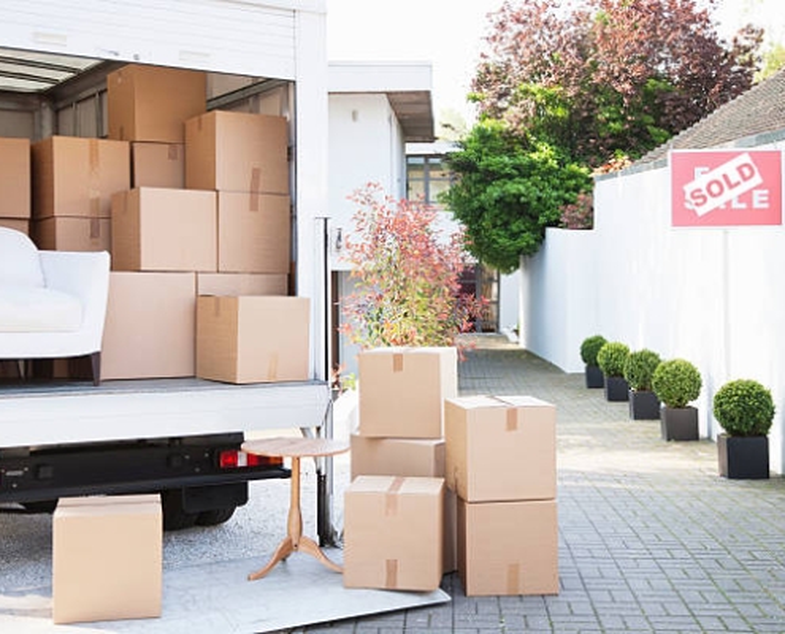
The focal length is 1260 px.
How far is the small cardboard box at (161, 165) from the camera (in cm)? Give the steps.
Endpoints: (131, 165), (184, 165)
True span ≈ 33.1 cm
Apparent span = 184 − 131 = 53 px
Depth = focal length × true span ÷ apparent span = 1260 × 33.1 ÷ 53 = 786.9 cm
